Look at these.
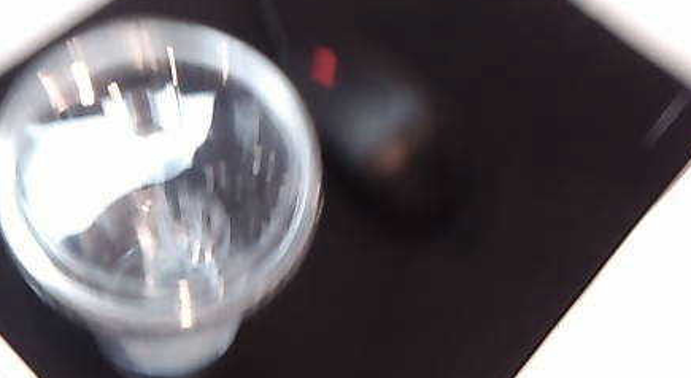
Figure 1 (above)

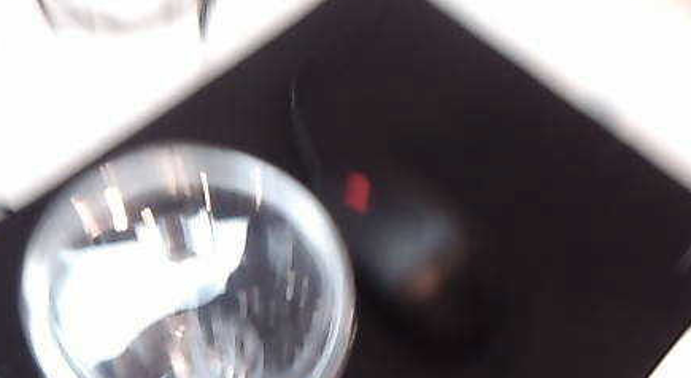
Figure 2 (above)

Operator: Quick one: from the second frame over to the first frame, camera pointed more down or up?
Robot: Down
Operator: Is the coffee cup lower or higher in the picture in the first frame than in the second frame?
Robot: Higher
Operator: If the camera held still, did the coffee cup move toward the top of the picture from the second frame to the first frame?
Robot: Yes
